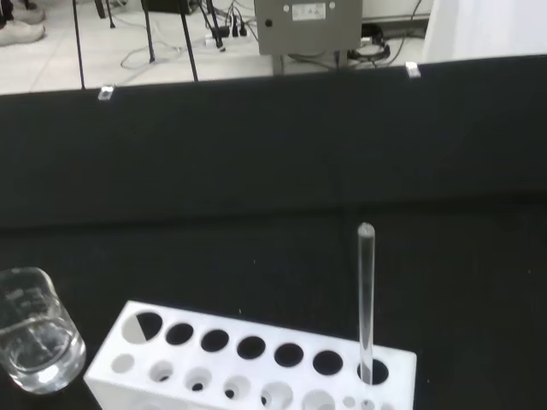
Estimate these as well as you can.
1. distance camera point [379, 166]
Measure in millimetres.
671
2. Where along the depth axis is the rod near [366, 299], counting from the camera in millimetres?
281
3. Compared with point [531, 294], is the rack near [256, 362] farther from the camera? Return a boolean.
false
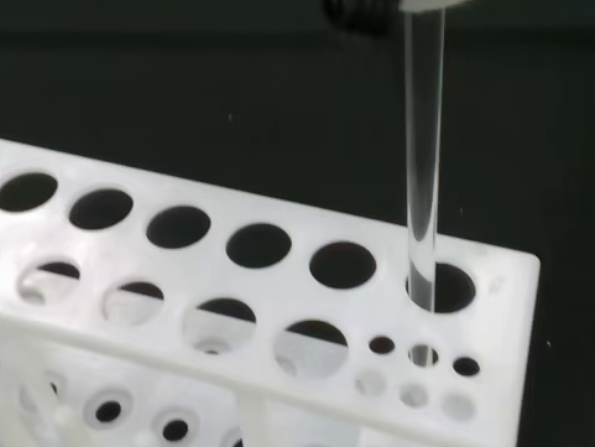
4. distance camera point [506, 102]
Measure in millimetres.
429
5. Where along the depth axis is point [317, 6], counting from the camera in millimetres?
499
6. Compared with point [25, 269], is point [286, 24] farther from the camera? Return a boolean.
true
